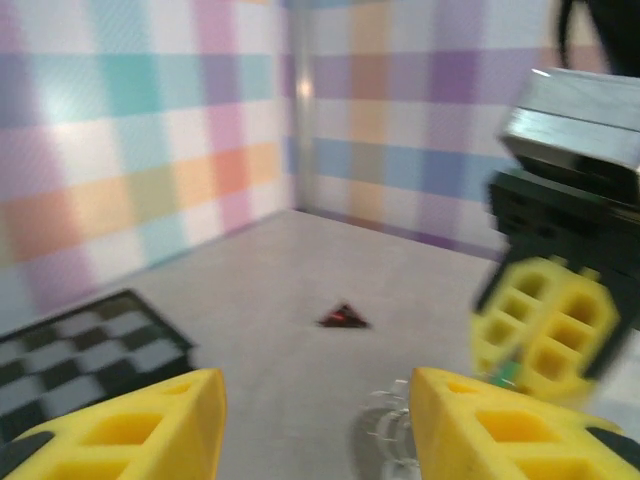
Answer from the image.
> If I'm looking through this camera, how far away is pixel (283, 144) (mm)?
911mm.
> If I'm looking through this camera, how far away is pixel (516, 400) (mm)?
73mm.
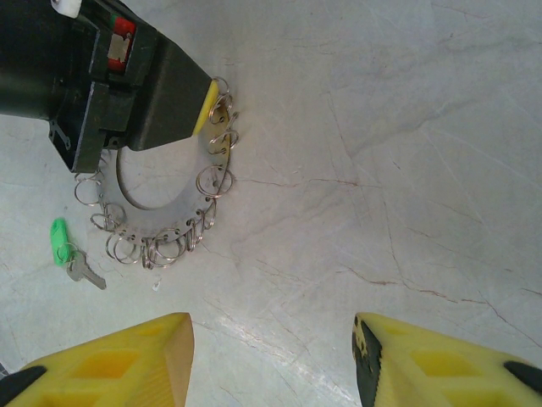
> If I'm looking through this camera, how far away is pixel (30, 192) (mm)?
340mm.
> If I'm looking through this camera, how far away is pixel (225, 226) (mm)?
220mm.
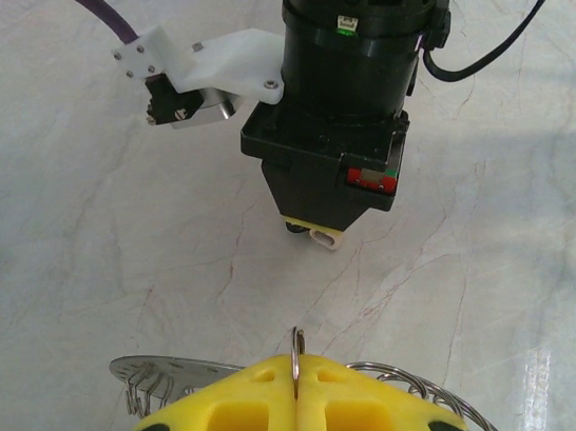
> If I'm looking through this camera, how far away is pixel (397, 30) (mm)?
144mm.
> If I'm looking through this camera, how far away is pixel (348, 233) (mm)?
284mm.
